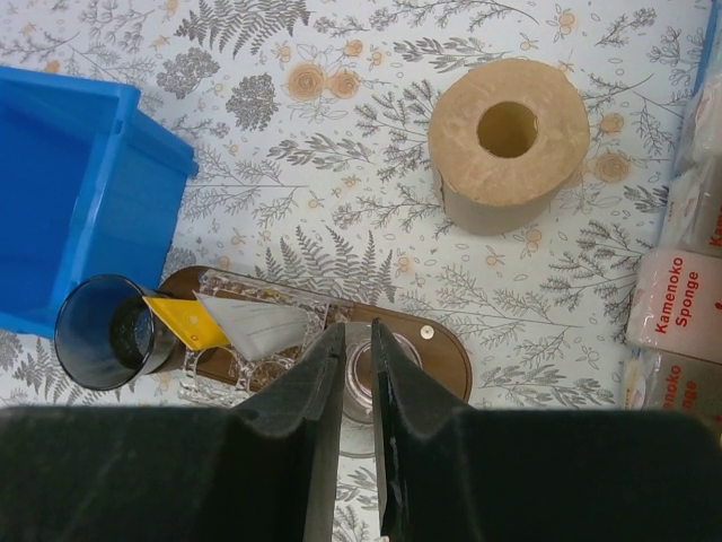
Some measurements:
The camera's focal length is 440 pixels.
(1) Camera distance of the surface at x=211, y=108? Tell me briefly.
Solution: Relative to the camera, the surface at x=211, y=108 sits at a depth of 18.5 inches.
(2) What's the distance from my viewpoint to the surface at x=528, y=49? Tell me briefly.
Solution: From the viewpoint of this photo, the surface at x=528, y=49 is 16.0 inches away.
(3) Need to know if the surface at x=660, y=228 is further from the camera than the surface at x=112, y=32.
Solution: No
